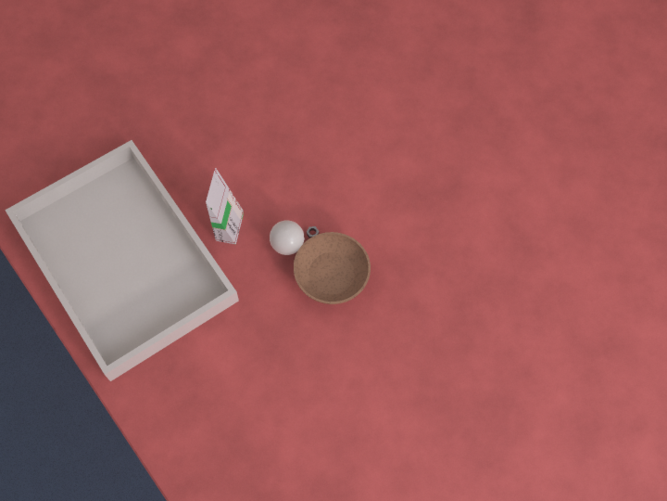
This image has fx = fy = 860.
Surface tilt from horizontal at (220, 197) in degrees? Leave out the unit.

77

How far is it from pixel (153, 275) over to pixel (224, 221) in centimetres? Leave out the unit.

10.5

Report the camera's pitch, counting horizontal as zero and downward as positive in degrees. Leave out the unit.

67

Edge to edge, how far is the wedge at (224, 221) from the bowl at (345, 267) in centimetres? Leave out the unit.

7.7

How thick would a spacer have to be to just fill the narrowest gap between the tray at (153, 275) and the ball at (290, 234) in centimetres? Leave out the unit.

6.4

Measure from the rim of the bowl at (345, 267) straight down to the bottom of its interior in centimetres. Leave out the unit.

1.8

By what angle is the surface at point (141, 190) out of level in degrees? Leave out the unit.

0

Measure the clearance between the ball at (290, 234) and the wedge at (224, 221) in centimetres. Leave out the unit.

4.2

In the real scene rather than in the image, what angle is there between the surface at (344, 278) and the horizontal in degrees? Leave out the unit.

0

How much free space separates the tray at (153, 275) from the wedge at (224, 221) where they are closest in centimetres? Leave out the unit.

1.8

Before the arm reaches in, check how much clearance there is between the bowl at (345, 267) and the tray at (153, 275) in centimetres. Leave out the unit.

6.7

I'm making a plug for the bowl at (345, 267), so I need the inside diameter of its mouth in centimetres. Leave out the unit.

8.2

